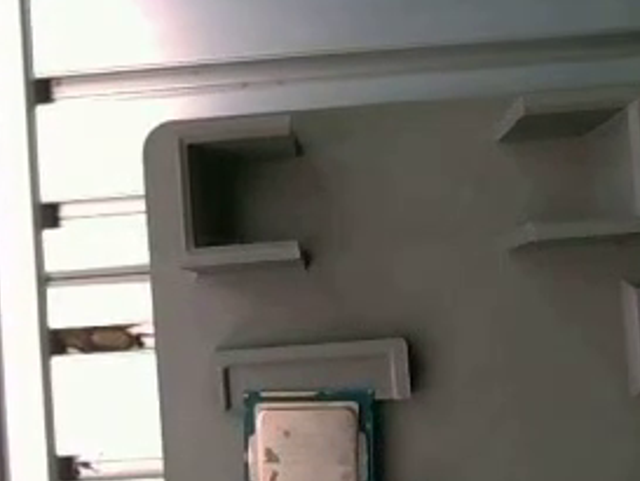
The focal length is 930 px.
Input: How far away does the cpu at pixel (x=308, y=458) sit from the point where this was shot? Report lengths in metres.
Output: ~0.265 metres.
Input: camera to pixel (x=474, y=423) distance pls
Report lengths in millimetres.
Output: ~278 millimetres.
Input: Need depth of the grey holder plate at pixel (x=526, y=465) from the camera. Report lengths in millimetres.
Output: ~277 millimetres.
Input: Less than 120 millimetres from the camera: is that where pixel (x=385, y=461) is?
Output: No.
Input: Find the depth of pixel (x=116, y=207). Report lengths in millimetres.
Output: ~293 millimetres.
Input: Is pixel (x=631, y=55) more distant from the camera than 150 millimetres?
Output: Yes.
